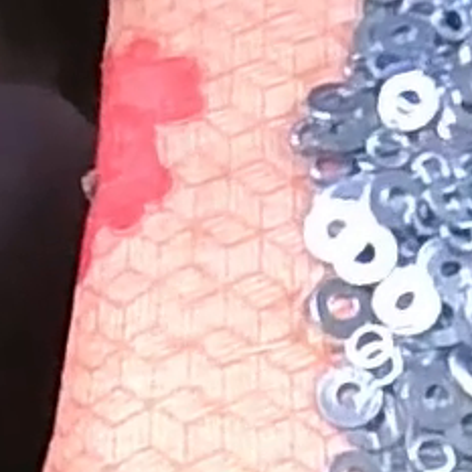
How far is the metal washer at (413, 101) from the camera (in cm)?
37.1
